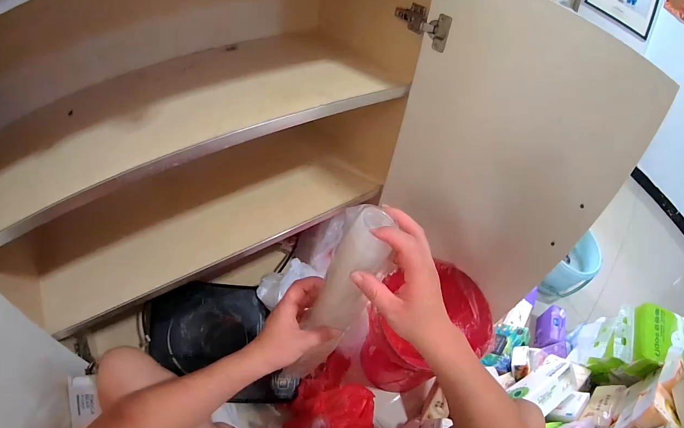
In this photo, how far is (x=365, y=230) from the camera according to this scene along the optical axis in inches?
12.52

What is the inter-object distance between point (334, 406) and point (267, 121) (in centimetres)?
55.0

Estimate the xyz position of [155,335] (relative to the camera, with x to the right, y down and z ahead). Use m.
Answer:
(-0.392, 0.262, 0.604)

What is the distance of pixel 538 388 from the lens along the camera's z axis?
53.0cm

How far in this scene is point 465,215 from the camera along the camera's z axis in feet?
1.94

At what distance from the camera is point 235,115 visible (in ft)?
1.40

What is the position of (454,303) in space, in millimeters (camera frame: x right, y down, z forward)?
(234, 184, 652)

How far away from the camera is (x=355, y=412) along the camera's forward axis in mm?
618

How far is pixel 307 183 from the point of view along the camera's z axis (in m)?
0.70

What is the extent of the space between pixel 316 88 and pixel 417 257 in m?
0.31

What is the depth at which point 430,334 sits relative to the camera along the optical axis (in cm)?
29.8

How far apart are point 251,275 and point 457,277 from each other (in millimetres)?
477

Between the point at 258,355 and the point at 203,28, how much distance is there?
568 millimetres

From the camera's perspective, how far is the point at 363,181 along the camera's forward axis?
727mm

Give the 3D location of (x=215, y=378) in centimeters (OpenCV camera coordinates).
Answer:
(-13.9, 18.5, 32.5)

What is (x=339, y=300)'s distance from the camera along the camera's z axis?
1.234 feet
